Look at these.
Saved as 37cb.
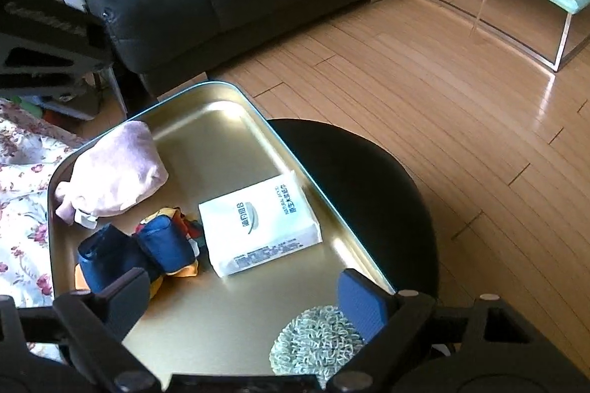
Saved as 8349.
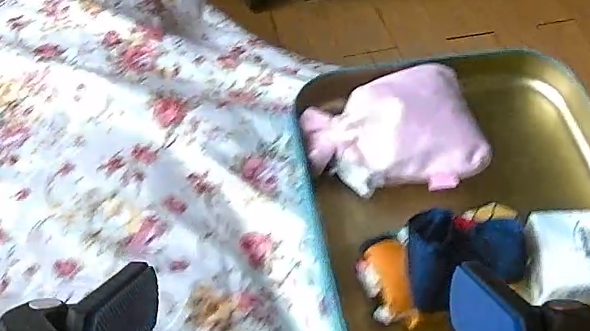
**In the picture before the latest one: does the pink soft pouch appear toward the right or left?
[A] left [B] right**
A

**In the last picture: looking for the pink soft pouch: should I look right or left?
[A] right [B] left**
A

